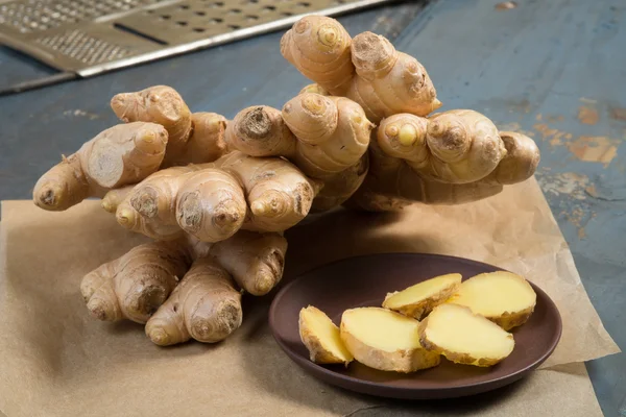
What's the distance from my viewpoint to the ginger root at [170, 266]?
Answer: 59.9 cm
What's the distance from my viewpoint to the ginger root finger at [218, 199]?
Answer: 54.5 cm
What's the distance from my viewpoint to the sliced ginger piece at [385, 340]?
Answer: 53.8 cm
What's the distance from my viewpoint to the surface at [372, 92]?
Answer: 60.1 cm
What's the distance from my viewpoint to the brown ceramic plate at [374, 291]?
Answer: 60.6 cm
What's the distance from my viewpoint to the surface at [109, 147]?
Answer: 59.1 cm
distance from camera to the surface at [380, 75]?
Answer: 59.3 cm
